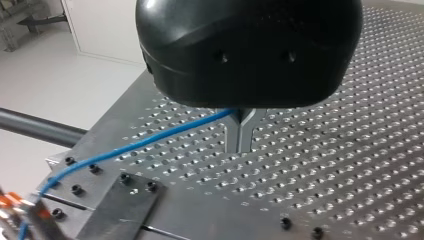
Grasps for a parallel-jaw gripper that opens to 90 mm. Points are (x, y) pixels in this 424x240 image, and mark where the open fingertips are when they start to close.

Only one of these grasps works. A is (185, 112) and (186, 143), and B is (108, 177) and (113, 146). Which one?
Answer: B

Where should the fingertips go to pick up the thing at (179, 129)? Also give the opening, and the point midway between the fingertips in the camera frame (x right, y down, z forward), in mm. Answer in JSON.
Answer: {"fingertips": [[113, 145], [115, 175]], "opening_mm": 45, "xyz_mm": [-114, 35, 343]}

